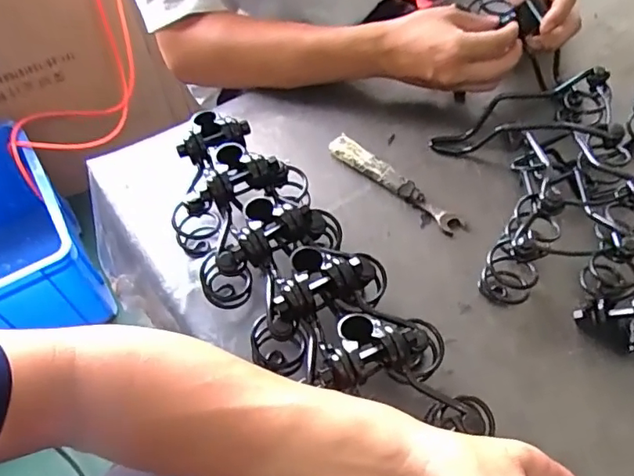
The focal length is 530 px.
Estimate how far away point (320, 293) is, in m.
0.399
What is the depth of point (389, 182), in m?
0.528
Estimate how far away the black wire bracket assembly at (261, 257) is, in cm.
45.4
